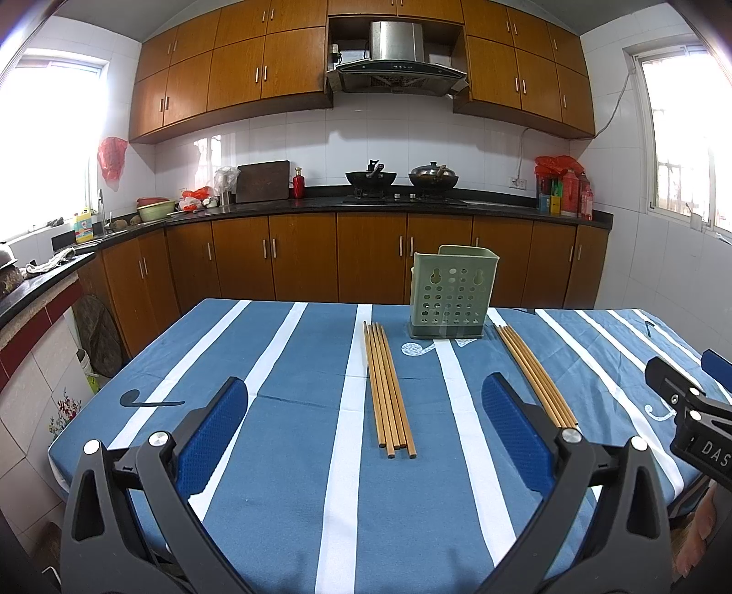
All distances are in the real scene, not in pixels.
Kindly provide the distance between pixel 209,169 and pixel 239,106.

657 mm.

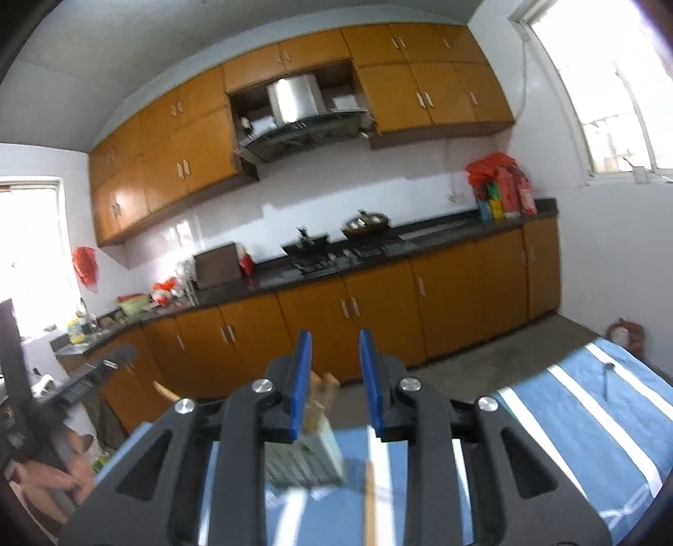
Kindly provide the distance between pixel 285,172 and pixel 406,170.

919 mm.

